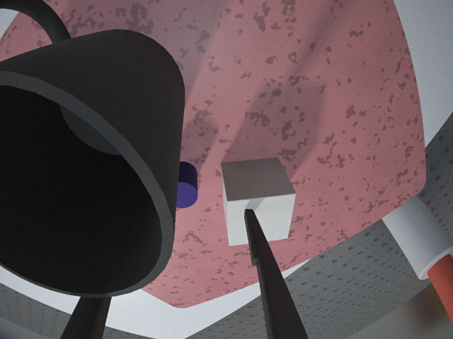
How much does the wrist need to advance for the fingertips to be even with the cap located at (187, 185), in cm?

1.6

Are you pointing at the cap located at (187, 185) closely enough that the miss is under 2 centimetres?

Yes

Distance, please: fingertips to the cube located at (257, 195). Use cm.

4.0

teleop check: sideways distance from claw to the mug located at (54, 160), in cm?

left 7.6

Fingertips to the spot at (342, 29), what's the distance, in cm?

14.7

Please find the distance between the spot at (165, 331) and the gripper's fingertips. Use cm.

32.4

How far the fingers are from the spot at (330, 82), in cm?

12.2

